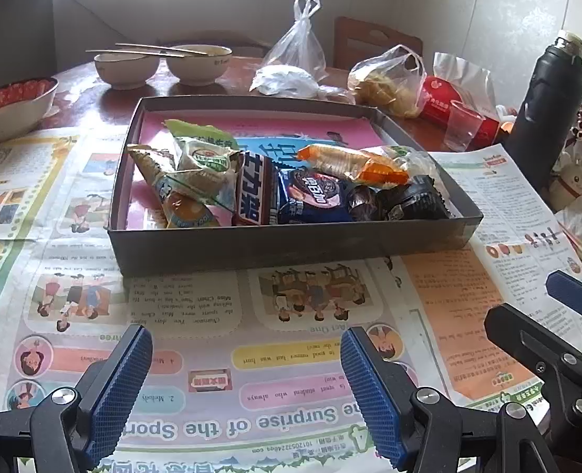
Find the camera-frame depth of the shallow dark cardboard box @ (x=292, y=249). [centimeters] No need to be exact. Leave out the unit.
21

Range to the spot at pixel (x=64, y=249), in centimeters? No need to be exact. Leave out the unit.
19

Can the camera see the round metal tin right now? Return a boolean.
false

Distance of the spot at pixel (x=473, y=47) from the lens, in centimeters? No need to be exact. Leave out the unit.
91

